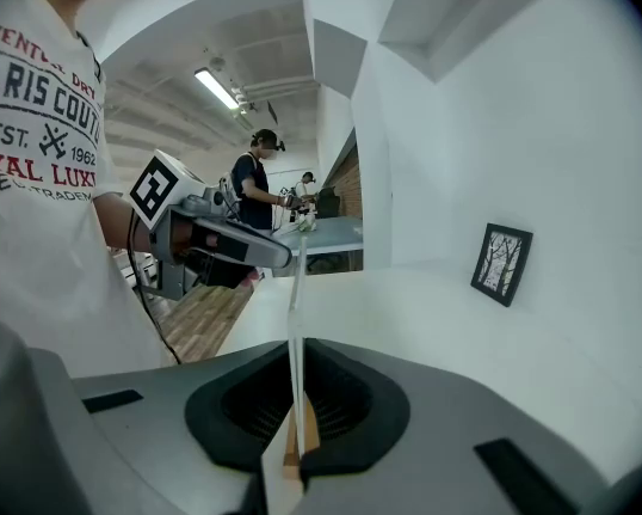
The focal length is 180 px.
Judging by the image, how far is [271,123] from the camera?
10.812 feet

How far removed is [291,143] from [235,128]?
135.7cm

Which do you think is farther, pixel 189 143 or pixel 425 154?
pixel 189 143

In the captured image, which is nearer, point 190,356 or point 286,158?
point 190,356

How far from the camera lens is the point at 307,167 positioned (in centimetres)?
385.7

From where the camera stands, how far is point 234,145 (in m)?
3.45

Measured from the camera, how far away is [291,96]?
95.65 inches

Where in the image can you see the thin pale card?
(295, 305)

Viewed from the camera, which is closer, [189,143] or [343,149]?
[343,149]

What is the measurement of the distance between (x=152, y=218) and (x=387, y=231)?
56.3 centimetres

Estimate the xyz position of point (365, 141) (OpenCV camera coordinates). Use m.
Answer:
(0.182, -0.451, 0.632)

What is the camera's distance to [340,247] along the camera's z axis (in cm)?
102.4

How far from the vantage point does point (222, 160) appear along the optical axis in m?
3.44

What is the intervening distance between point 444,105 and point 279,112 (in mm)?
3702

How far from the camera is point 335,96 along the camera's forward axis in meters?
1.21

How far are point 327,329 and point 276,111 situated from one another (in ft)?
13.10

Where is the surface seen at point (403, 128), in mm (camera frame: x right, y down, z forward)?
(237, -354, 420)

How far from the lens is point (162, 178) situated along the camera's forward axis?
134 millimetres
